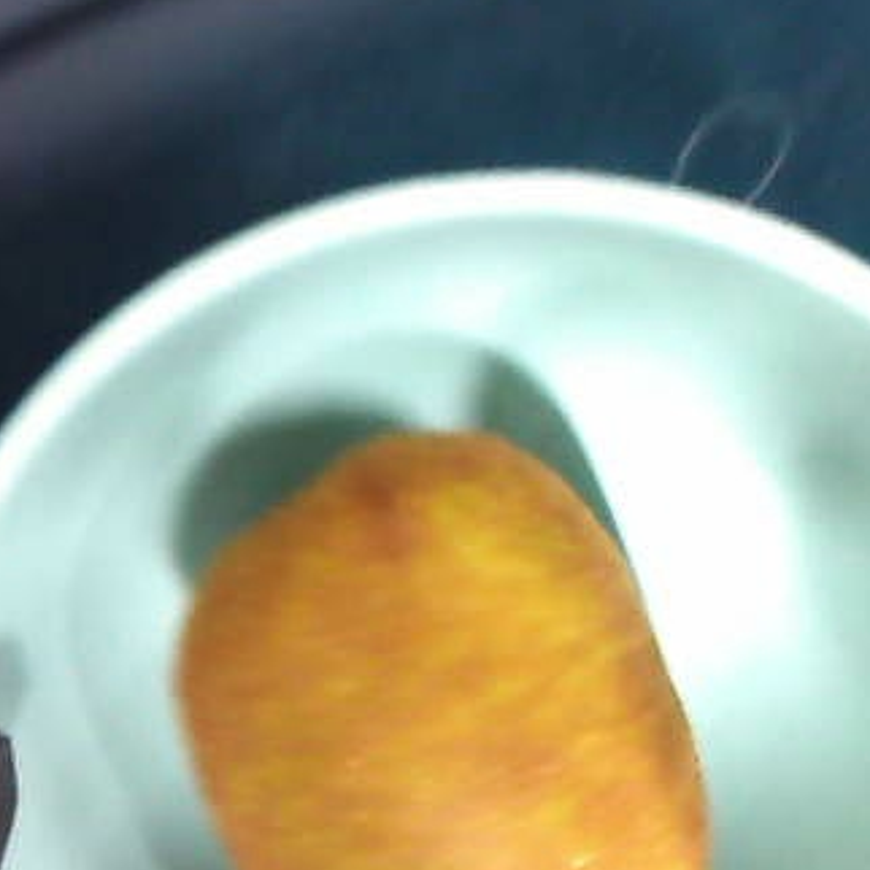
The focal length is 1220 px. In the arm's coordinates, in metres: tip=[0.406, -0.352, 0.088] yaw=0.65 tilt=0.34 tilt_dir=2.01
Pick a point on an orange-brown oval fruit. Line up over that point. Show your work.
Orange-brown oval fruit: at (439, 730)
Going straight down, the gripper lands at: (477, 735)
Gap right in the image ≈ -0.004 m
Gap up in the image ≈ 0.001 m
Image right, in the arm's axes = (cos(yaw), sin(yaw)) = (cos(0.65), sin(0.65)) = (0.796, 0.605)
Image up, in the arm's axes = (-sin(yaw), cos(yaw)) = (-0.605, 0.796)
Move = gap right × image right + gap up × image up = -0.004 × (0.796, 0.605) + 0.001 × (-0.605, 0.796) = (-0.004, -0.002) m
Goal = tip + move = (0.406, -0.352) + (-0.004, -0.002) = (0.402, -0.354) m
Length of the move = √((-0.004)² + (-0.002)²) = 0.004 m
Already lined up (within 0.02 m)? 0.004 < 0.02, so yes
